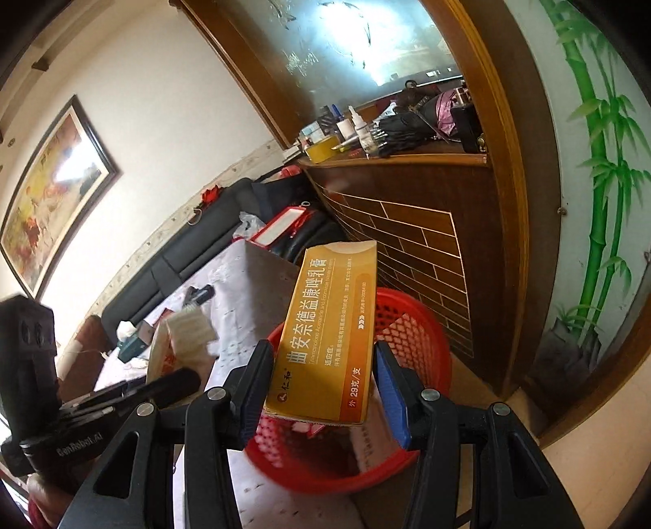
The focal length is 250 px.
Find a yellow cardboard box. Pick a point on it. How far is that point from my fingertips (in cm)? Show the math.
Where the fingertips would meet: pixel (323, 349), depth ≈ 12.9 cm
Yellow cardboard box: pixel (322, 368), depth ≈ 10.8 cm
Ahead = object depth − fingertip depth = 10.8 − 12.9 = -2.1 cm
Right of the fingertips ≈ -0.1 cm
Down from the fingertips ≈ 0.3 cm
Distance = √(ahead² + right² + down²) = √((-2.1)² + (-0.1)² + 0.3²) = 2.1 cm
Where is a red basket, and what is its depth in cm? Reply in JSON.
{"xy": [299, 463], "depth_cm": 18.4}
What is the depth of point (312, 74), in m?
0.676
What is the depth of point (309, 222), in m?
1.169
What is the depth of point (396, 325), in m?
0.250
